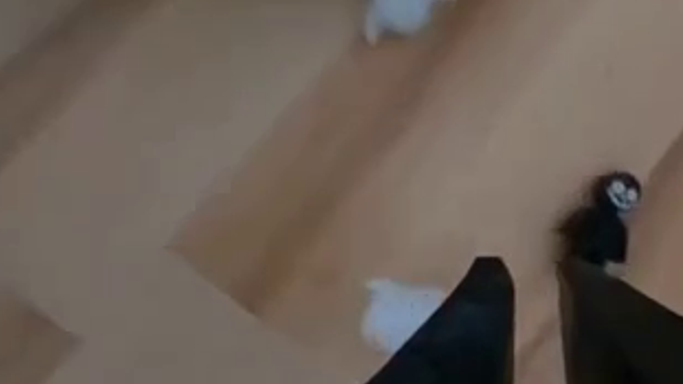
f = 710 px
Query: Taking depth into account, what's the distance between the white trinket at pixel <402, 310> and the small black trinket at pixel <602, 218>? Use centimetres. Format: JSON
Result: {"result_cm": 6.2}
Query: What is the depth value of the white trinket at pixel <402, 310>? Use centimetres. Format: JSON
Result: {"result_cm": 19.4}
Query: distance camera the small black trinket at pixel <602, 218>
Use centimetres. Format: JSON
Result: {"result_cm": 19.2}
